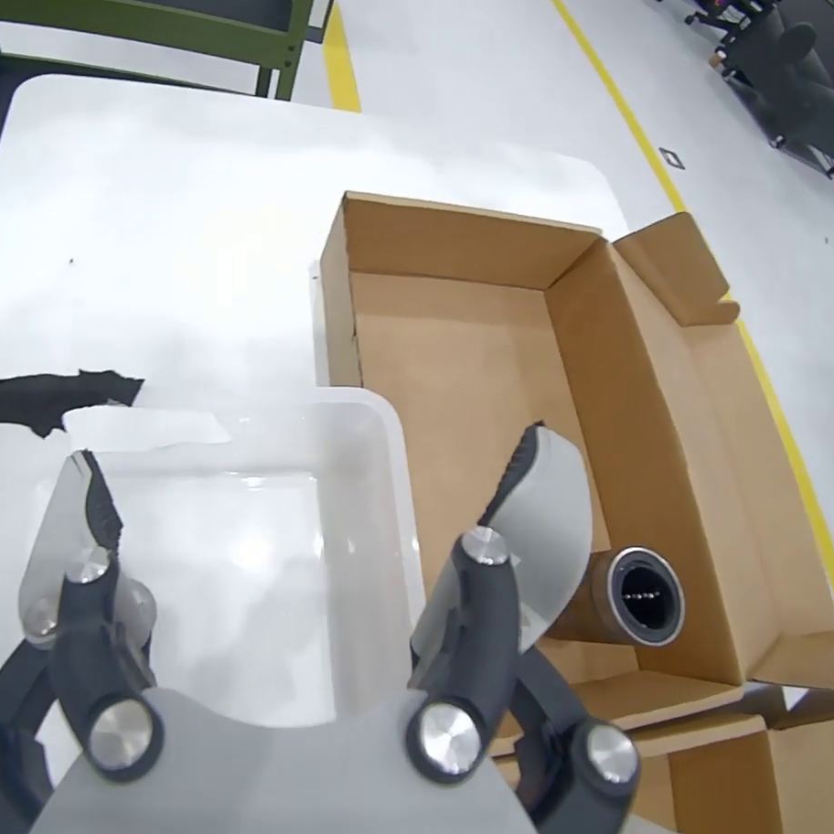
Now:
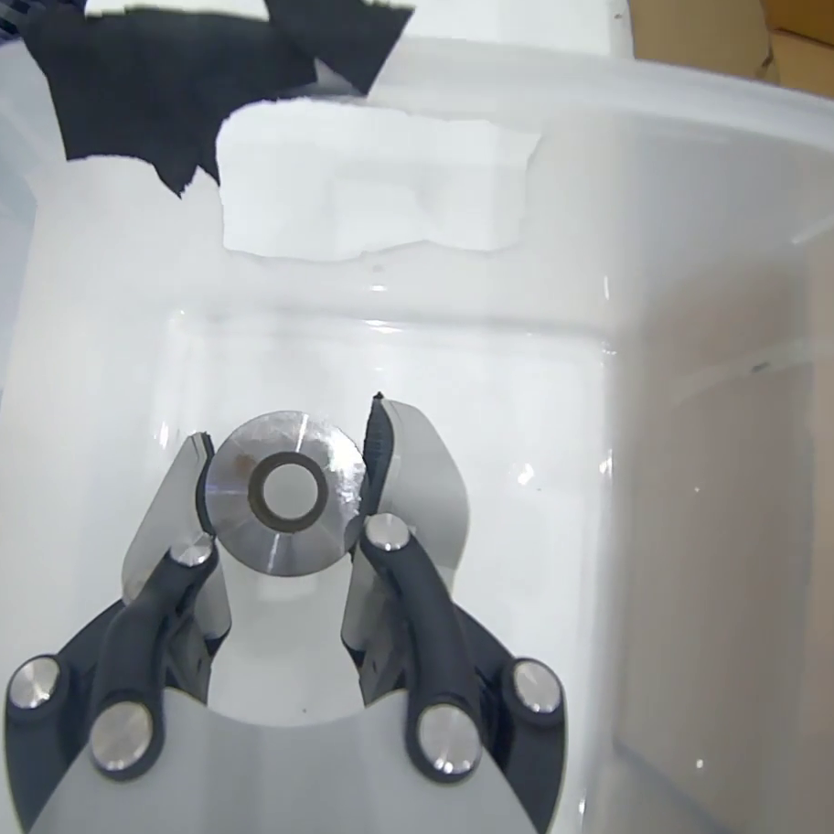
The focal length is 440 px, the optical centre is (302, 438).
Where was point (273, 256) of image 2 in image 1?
[101, 451]
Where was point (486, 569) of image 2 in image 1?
[257, 622]
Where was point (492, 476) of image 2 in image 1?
[255, 562]
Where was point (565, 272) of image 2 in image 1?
[268, 446]
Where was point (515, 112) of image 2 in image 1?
[197, 407]
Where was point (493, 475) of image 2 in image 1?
[256, 561]
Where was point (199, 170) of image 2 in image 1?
[54, 429]
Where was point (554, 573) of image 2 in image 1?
[299, 617]
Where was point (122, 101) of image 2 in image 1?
[12, 407]
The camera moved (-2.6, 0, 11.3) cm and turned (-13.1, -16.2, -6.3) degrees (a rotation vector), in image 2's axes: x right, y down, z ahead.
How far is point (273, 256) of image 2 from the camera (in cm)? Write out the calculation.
Same point in image 1: (101, 451)
Lens distortion: small
With the camera's turn undone = (101, 451) rotated by (13.1, 16.2, 6.3) degrees = (240, 337)
Parallax in y = 337 - 256 = 81 px
Pixels from centre = 337 - 438 = -101 px
Depth = (focal length · move down - pixels from centre · move ahead) / parallax = (440 · 0 - (-101) · 11.3) / 81 = (0 - (-1141.3)) / 81 = 1141.3 / 81 = 14.1 cm
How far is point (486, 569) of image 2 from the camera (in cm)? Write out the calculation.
Same point in image 1: (257, 622)
Lens distortion: small
With the camera's turn undone = (257, 622) rotated by (13.1, 16.2, 6.3) degrees = (368, 514)
Parallax in x = 368 - 486 = -118 px
Pixels from centre = 368 - 302 = 66 px
Depth = (focal length · move right - pixels from centre · move ahead) / parallax = (440 · (-2.6) - 66 · 11.3) / (-118) = (-1144 - 745.8) / (-118) = -1889.8 / (-118) = 16.0 cm
